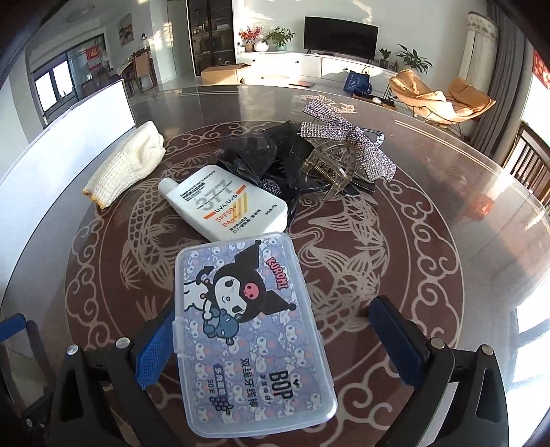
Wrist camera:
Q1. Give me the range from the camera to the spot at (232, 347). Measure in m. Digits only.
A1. 0.072

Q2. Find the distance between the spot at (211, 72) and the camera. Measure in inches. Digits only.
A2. 80.7

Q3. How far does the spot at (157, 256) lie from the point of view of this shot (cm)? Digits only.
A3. 13.2

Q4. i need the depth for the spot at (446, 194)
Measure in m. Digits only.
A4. 0.176

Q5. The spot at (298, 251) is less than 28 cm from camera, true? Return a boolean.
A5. true

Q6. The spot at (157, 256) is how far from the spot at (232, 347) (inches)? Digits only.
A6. 3.7

